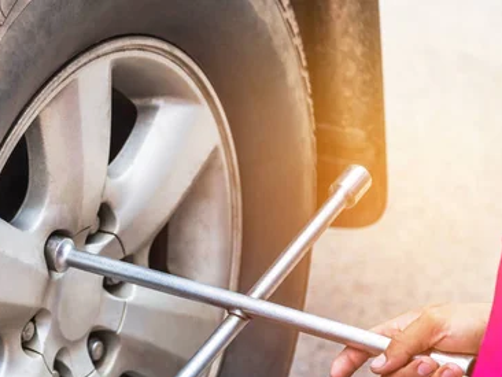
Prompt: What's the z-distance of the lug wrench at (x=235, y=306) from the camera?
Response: 1.37 m

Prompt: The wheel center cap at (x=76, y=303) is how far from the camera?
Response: 1.44 m

